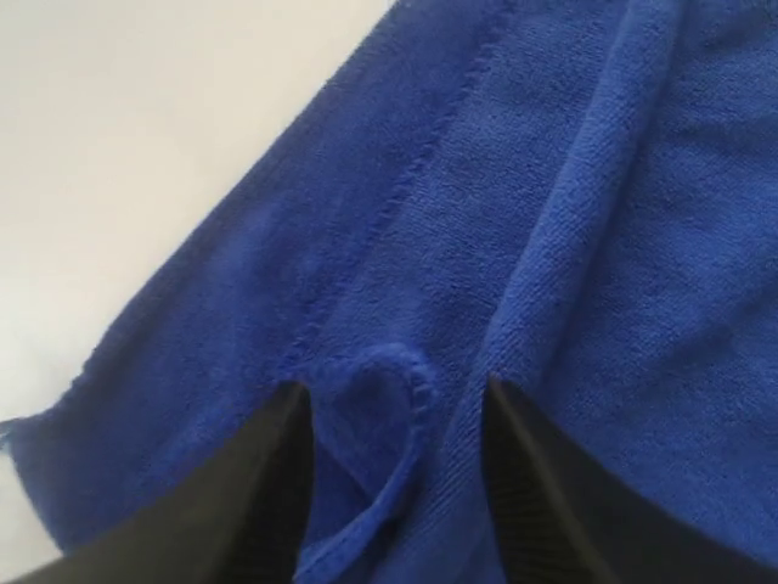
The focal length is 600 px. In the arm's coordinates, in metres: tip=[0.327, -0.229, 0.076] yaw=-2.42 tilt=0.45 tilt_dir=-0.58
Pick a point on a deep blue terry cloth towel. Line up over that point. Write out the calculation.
Deep blue terry cloth towel: pixel (525, 194)
Spot straight below the gripper: (414, 392)
Offset right in the image ~ 0.033 m
Offset up in the image ~ 0.057 m
Image right, in the arm's axes = (cos(yaw), sin(yaw)) = (cos(-2.42), sin(-2.42)) = (-0.751, -0.661)
Image up, in the arm's axes = (-sin(yaw), cos(yaw)) = (0.661, -0.751)
Move = offset right * image right + offset up * image up = 0.033 * (-0.751, -0.661) + 0.057 * (0.661, -0.751) = (0.013, -0.065) m
Goal = tip + move = (0.327, -0.229) + (0.013, -0.065) = (0.340, -0.294) m
Distance to move = sqrt(0.013**2 + (-0.065)**2) = 0.066 m
Lined up to begin with (within 0.02 m)? 0.066 >= 0.02, so no
